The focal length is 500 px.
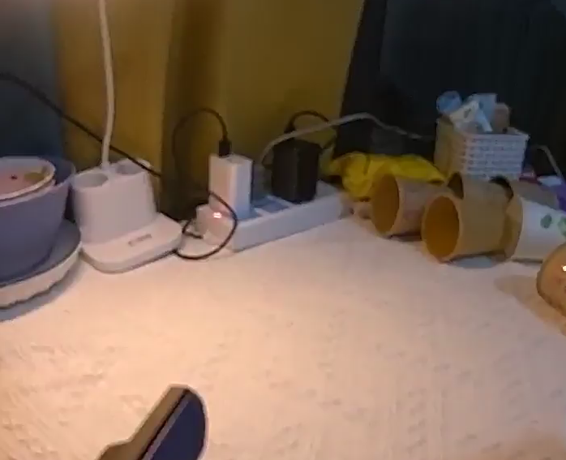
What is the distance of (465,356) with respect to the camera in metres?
0.352

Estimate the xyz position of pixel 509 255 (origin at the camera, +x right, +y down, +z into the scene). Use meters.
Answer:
(0.241, 0.026, 0.492)

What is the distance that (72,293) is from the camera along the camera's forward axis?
0.412 metres

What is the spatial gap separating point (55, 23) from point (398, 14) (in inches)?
17.71

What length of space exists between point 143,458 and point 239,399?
230 mm

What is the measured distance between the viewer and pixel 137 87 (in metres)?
0.474

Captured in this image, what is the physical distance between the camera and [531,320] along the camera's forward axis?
396mm

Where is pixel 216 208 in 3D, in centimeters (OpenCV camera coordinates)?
(-7.2, -2.3, 53.1)

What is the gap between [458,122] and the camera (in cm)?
59.4

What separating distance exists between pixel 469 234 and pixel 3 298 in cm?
44.1

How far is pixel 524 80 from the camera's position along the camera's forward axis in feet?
2.771

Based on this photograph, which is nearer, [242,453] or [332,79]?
[242,453]

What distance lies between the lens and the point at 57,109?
45.8cm

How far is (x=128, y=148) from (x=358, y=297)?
0.280 meters

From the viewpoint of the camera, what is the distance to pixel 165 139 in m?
0.522

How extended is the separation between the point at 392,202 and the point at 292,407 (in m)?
0.308

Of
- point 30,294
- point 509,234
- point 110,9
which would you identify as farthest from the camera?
point 509,234

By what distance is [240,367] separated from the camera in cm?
33.8

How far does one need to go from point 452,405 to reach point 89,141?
0.418 metres

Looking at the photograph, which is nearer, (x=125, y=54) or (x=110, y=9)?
(x=110, y=9)

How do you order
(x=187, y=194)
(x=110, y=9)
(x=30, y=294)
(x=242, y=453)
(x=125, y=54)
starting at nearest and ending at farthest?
(x=242, y=453) < (x=30, y=294) < (x=110, y=9) < (x=125, y=54) < (x=187, y=194)

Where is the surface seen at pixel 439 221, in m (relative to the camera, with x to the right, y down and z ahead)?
(0.167, -0.010, 0.516)

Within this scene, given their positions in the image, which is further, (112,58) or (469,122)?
(469,122)
